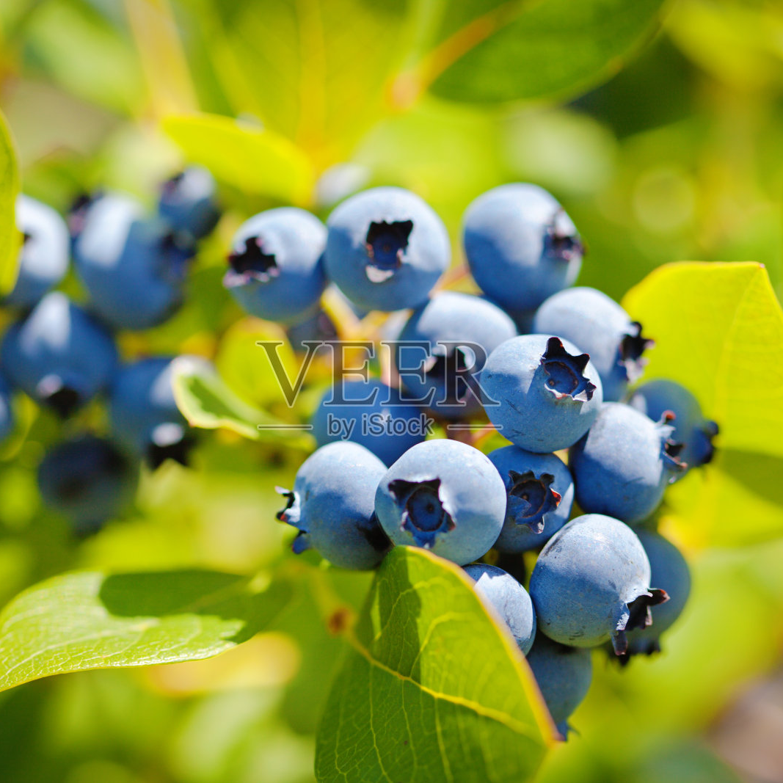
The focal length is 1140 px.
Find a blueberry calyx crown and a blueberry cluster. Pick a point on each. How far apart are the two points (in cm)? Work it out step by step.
Blueberry calyx crown: at (422, 510), depth ≈ 13.0 cm
Blueberry cluster: at (506, 381), depth ≈ 13.5 cm
Difference in the image plane ≈ 1.8 cm
Depth difference = 13.5 − 13.0 = 0.5 cm
Straight-line distance = √(difference in the image plane² + depth difference²) = √(1.8² + 0.5²) = 1.9 cm
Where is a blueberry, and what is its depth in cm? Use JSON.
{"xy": [594, 583], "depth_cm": 13.1}
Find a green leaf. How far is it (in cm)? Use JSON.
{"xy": [125, 622], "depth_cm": 14.7}
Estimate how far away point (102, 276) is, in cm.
17.2
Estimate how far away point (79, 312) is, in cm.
17.5
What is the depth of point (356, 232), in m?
0.150
